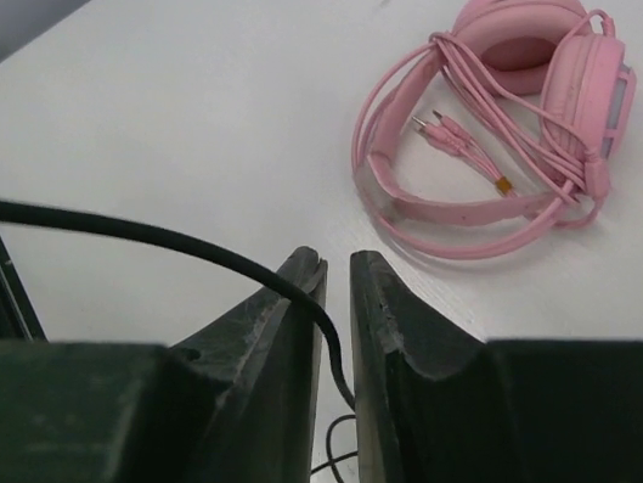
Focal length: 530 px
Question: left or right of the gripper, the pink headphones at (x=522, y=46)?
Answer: Right

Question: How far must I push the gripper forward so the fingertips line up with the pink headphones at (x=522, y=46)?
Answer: 0.254 m

